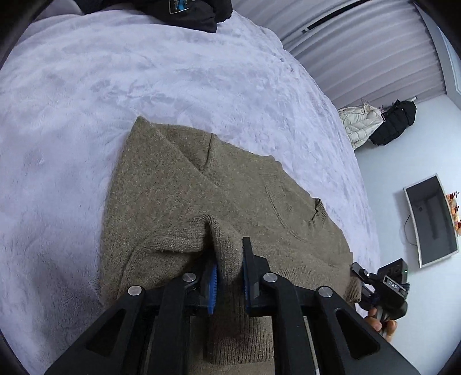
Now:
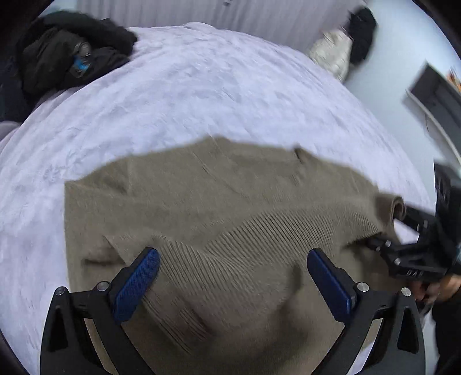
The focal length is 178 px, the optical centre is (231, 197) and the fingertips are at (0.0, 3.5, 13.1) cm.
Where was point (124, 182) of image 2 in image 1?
[203, 161]
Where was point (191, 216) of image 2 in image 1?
[251, 226]
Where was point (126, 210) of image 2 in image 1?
[206, 194]
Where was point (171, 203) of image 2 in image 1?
[240, 205]
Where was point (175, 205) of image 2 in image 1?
[243, 209]
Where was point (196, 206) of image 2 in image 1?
[255, 217]
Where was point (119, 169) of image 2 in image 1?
[201, 143]
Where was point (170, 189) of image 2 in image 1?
[241, 191]
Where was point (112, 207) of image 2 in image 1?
[192, 181]
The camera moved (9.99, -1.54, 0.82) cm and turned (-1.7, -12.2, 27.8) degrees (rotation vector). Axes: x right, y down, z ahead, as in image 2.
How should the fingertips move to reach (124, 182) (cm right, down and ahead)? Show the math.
Match in image 1: (203, 161)
Lens distortion: too large to triangulate
Depth by eye ≈ 15.1 cm
Right of the camera ≈ -10.4 cm
Down from the camera ≈ -1.4 cm
Offset = (right, down, depth) - fingertips = (-10.4, -1.4, 15.1) - (0.0, 3.5, 13.1) = (-10.4, -4.9, 2.0) cm
If I closed now, would that point be between the fingertips? no
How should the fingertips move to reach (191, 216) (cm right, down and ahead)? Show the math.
Match in image 1: (251, 226)
Lens distortion: small
With the camera's turn undone = (251, 226) rotated by (1.7, 12.2, -27.8) degrees = (300, 200)
Parallax in x = 300 - 191 = 109 px
Pixels from centre = 300 - 231 = 69 px
Depth = (focal length · move right - pixels from centre · move ahead) / parallax = (178 · 9.99 - 69 · 0.82) / 109 = (1778.22 - 56.58) / 109 = 1721.64 / 109 = 15.8 cm
Right of the camera = (x - centre x) · depth / focal length = (191 - 231) · 15.8 / 178 = -3.6 cm
Down from the camera = (y - centre y) · depth / focal length = (216 - 197) · 15.8 / 178 = 1.7 cm
Offset = (right, down, depth) - fingertips = (-3.6, 1.7, 15.8) - (0.0, 3.5, 13.1) = (-3.6, -1.8, 2.7) cm
If I closed now, would that point be between the fingertips? no
